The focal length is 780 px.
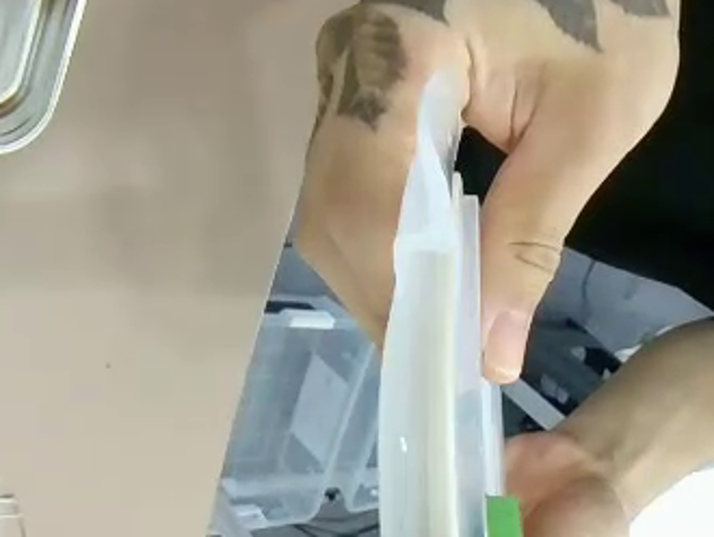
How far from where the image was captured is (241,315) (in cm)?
52.7

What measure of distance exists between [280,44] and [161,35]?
0.247 ft

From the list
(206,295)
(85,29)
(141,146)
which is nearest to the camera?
(85,29)

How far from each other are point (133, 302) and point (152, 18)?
6.76 inches

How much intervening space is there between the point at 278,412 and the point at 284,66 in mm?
1366

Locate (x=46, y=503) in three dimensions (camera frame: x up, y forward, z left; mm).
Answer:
(-151, 495, 217)

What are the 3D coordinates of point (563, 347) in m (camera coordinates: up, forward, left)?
(-0.204, 2.020, -0.544)

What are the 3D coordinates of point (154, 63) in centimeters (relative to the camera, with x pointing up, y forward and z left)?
(11.5, 42.3, 11.4)

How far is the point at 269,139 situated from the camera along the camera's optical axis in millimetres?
483

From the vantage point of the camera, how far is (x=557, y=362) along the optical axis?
1.979 metres

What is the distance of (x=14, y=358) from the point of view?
0.446m

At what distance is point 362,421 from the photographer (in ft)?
5.835

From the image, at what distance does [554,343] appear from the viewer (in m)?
2.027

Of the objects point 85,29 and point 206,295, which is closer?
point 85,29

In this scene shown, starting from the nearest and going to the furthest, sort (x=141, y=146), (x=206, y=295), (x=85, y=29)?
1. (x=85, y=29)
2. (x=141, y=146)
3. (x=206, y=295)

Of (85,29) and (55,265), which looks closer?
(85,29)

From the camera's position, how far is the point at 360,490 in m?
1.883

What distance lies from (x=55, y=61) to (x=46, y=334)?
16.8 centimetres

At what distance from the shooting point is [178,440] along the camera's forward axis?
0.539 m

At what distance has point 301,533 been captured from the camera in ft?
6.791

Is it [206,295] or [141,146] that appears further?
[206,295]

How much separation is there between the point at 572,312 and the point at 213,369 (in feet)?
6.002

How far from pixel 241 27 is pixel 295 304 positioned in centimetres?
115.9
